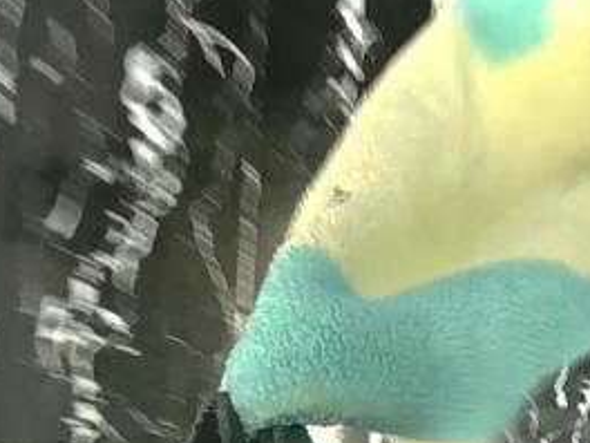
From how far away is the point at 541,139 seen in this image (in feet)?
0.98

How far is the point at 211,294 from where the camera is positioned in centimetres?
39.8

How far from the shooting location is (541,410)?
0.34m

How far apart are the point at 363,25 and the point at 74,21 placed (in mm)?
146

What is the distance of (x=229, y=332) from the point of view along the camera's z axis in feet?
1.29

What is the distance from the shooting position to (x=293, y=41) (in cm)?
38.4

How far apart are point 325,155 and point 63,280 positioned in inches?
5.84

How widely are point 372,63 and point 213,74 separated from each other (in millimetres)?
74

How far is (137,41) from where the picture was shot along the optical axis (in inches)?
16.29

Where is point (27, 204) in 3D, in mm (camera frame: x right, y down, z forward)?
(-134, -8, 437)

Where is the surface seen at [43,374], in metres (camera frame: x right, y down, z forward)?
(-0.127, 0.077, 0.433)

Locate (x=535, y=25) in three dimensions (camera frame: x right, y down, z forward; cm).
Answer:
(8.3, -6.7, 31.2)

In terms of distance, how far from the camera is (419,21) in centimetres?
36.3

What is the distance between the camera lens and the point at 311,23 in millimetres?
381

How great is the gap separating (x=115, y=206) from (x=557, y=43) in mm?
213

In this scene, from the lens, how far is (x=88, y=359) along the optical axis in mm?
423
